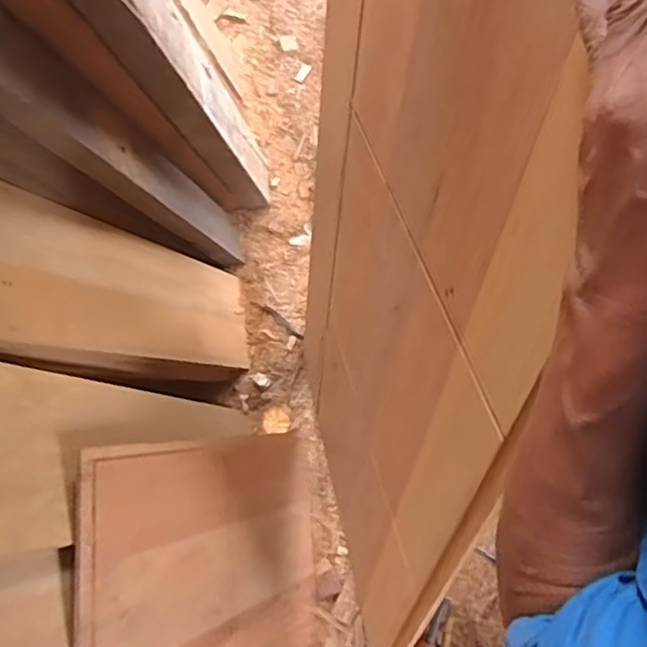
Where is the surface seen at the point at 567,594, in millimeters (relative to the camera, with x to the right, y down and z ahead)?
(123, 134, 338)

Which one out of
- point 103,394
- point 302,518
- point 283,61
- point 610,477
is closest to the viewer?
point 610,477

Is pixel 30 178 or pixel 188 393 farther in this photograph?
pixel 188 393

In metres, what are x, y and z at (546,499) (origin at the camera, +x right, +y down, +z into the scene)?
(0.113, 0.087, 0.335)

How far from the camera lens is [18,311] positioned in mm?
779

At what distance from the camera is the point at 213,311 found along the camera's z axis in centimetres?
124.6

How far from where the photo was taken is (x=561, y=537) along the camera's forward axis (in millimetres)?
335

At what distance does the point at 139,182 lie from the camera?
934 mm

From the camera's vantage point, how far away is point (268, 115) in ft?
4.71

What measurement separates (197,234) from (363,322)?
1.608 ft

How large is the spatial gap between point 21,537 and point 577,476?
614 millimetres

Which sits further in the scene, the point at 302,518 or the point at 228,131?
the point at 302,518

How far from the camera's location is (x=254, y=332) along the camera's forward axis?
136.1cm

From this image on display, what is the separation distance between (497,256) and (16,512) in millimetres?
570

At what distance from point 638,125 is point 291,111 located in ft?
4.20

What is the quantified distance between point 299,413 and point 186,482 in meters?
0.41

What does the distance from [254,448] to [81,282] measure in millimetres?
428

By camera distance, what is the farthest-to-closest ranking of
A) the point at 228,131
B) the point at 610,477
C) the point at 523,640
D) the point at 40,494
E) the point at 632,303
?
the point at 228,131
the point at 40,494
the point at 523,640
the point at 610,477
the point at 632,303

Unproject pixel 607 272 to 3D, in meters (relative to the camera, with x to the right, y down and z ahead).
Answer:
(0.119, -0.022, 0.270)

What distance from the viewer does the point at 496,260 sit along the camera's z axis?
1.503 feet

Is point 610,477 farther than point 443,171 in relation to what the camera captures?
No

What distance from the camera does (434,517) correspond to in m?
0.66

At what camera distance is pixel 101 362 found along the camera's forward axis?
953 millimetres
